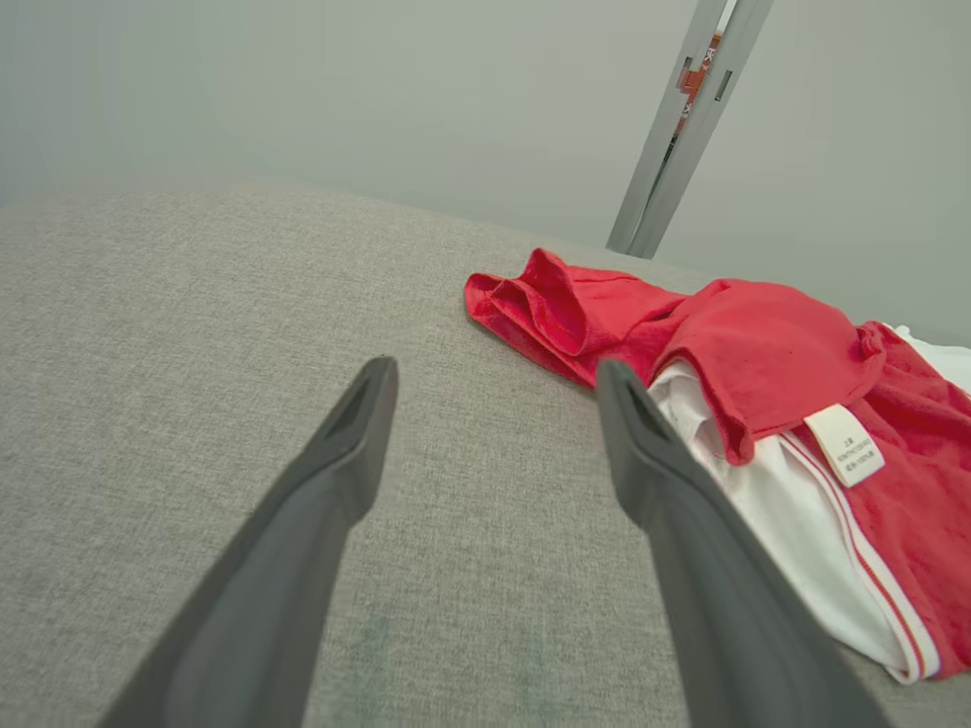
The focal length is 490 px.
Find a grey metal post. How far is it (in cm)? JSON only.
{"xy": [695, 111], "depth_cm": 61.0}
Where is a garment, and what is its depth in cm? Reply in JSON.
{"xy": [795, 426], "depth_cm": 20.5}
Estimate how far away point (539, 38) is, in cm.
57.6
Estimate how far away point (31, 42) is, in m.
0.613
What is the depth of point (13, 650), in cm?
12.9
